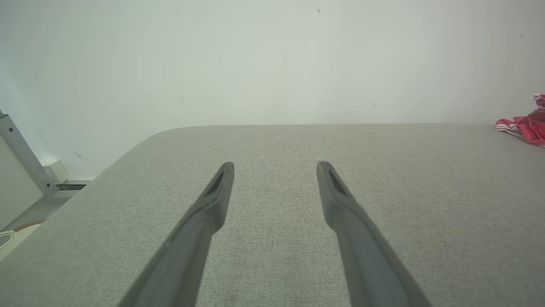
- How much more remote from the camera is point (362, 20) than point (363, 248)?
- ~46.3 cm
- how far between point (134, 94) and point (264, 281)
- ~70.7 cm
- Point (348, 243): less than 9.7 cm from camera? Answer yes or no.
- yes
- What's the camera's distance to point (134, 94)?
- ~64.0 cm
